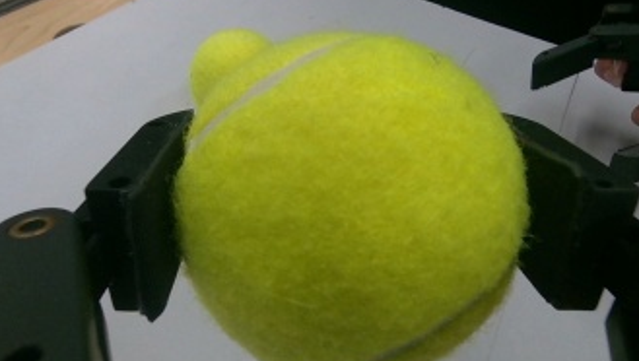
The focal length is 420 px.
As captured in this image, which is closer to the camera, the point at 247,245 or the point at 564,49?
the point at 247,245

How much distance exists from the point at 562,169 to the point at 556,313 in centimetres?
18.8

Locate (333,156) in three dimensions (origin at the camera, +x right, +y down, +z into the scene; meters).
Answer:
(0.002, -0.004, 0.071)

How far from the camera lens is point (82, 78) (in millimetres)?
318

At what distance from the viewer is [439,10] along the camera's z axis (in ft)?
1.485

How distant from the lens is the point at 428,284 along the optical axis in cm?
7.2

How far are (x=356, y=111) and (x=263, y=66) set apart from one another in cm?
2.2

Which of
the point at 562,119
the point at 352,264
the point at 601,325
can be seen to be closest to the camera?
the point at 352,264

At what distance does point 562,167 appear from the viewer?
0.278 feet

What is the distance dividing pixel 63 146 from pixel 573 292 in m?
0.293

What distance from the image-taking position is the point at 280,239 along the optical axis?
73 millimetres

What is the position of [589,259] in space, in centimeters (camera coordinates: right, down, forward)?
(5.2, 1.5, 8.3)

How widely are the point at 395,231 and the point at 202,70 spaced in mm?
220

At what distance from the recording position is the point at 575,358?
22.0cm

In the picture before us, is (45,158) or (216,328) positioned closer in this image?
(216,328)

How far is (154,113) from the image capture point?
0.993ft

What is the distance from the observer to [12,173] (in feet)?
0.836

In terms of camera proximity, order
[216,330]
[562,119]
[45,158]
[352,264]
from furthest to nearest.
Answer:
[562,119] → [45,158] → [216,330] → [352,264]

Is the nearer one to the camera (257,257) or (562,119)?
(257,257)

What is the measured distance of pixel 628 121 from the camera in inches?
13.98

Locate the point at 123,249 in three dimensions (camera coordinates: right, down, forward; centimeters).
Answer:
(-3.7, 1.3, 7.8)

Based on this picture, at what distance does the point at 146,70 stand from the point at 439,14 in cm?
30.2
